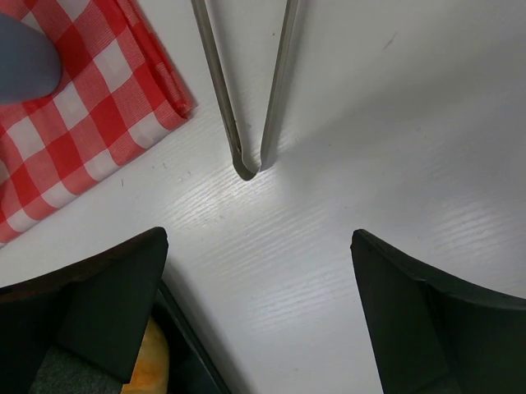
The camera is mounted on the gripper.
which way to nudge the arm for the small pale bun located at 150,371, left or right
left
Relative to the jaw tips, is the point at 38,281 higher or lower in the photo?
lower
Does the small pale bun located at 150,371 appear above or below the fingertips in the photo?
below
